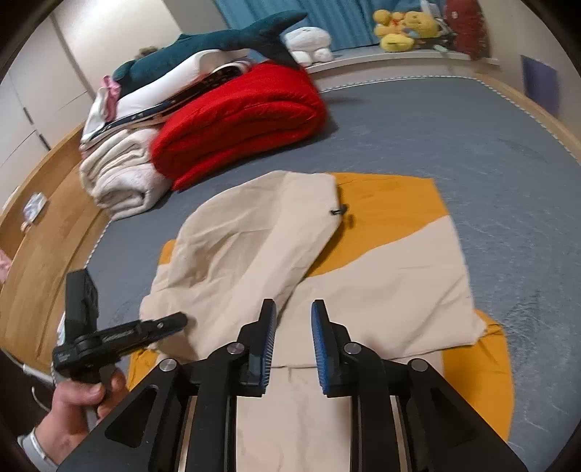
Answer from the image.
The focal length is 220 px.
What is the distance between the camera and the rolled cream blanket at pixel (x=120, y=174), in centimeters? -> 68.2 centimeters, roughly.
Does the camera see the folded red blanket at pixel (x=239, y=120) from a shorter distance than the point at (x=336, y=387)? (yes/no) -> No
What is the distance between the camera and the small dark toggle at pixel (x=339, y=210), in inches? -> About 12.5 inches.
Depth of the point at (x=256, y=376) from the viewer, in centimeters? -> I'd say 7.5 centimeters.
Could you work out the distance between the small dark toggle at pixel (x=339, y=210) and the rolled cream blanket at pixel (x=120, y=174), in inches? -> Around 34.2 inches, point to point.
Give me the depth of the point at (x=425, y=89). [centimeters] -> 57.5 centimeters, roughly.
